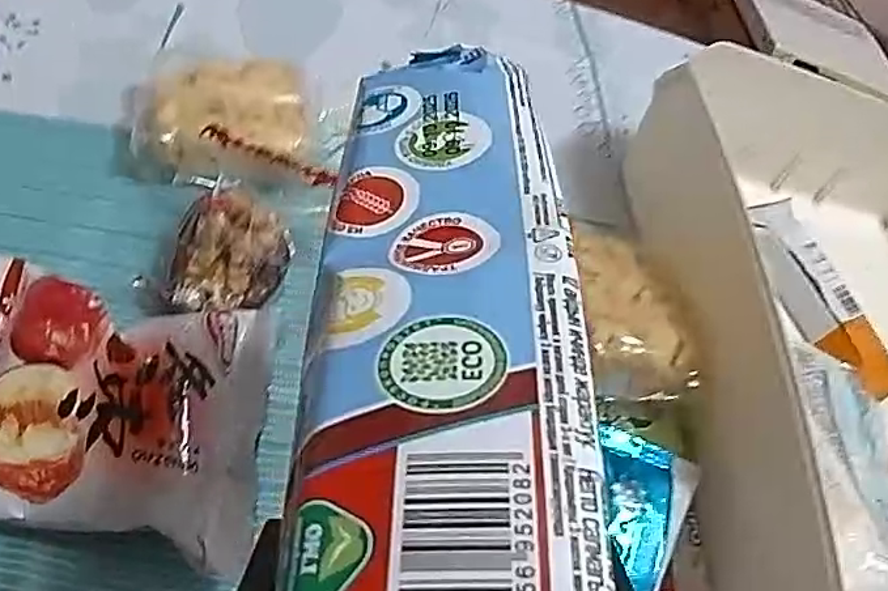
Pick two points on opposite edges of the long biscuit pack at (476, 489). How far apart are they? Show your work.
True span ≈ 4.0 cm
Edges: (294, 470), (606, 504)
Span in the image = √((606 - 294)² + (504 - 470)²) = 314 px
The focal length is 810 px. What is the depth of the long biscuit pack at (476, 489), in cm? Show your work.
Depth = focal length × true span / span in the image = 810 × 4.0 / 314 = 10.3 cm
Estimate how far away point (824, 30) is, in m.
1.223
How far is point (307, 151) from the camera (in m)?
0.365
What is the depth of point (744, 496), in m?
0.289
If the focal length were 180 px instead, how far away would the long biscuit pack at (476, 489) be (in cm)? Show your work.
Depth = focal length × true span / span in the image = 180 × 4.0 / 314 = 2.3 cm
